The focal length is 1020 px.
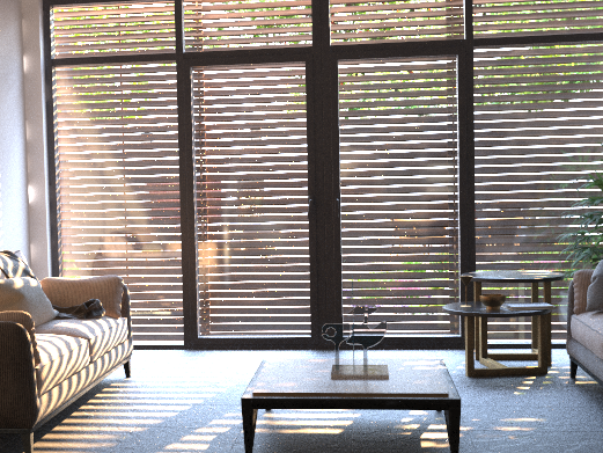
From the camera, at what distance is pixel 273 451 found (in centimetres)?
510

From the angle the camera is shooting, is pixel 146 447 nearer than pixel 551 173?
Yes

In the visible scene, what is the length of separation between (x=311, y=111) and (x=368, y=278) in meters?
1.41

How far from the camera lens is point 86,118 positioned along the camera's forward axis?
27.6 ft

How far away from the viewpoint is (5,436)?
17.8 ft

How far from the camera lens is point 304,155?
8.32 metres

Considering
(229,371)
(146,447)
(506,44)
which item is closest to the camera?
(146,447)

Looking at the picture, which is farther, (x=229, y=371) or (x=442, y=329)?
(x=442, y=329)

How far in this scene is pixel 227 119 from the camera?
27.4ft

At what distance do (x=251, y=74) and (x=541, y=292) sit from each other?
287 centimetres

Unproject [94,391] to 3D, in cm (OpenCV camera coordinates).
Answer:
(-137, 109, 666)

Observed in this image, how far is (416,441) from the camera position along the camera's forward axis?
5270 mm

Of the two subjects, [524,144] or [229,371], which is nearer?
[229,371]

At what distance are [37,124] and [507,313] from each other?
4016 millimetres

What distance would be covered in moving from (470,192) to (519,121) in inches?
26.5

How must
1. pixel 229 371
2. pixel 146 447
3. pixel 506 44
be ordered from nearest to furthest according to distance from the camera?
pixel 146 447 → pixel 229 371 → pixel 506 44

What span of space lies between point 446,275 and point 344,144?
1.32 metres

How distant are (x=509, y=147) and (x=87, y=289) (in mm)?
3510

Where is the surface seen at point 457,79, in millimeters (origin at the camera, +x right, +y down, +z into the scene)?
(1207, -1143, 8169)

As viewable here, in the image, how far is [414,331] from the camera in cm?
832

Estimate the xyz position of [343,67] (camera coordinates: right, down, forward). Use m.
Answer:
(0.33, -1.26, 8.27)

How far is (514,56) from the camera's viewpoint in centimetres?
819

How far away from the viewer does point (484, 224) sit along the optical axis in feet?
27.1
